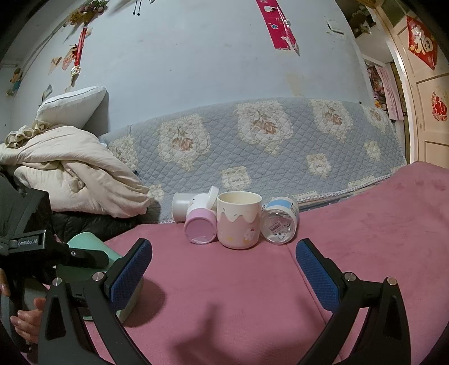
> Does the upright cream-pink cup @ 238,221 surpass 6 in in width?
no
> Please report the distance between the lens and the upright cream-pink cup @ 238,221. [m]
Looks like 0.286 m.
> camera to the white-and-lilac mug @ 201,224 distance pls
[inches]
Roughly 12.6 in.
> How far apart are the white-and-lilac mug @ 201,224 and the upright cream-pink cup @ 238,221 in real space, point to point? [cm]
roughly 7.7 cm
